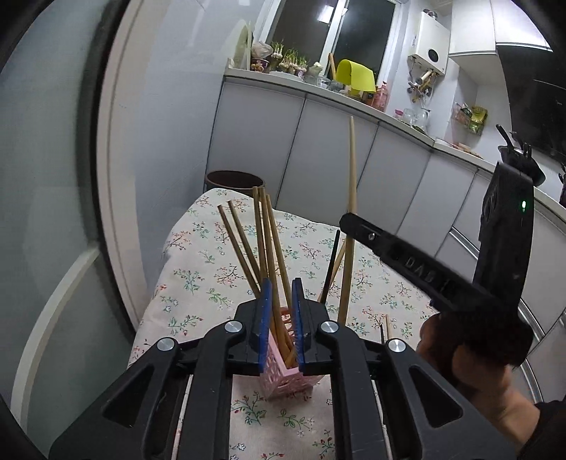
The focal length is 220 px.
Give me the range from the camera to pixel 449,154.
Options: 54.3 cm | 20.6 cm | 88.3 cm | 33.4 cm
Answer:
88.3 cm
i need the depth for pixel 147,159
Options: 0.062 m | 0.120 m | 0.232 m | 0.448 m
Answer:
0.448 m
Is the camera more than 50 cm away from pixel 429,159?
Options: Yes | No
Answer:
Yes
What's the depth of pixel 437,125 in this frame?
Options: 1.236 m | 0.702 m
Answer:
1.236 m
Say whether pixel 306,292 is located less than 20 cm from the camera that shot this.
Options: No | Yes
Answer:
No
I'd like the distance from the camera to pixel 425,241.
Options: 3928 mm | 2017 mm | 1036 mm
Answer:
1036 mm
